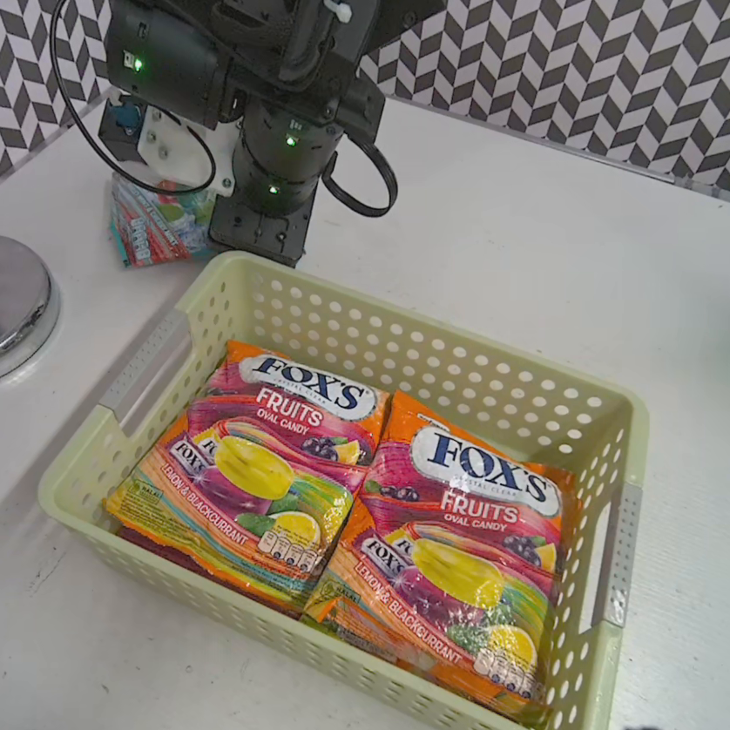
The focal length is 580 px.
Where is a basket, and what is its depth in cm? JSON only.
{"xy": [558, 417], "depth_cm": 38.1}
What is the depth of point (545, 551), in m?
0.329
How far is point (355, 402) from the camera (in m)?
0.379
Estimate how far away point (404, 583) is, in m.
0.299
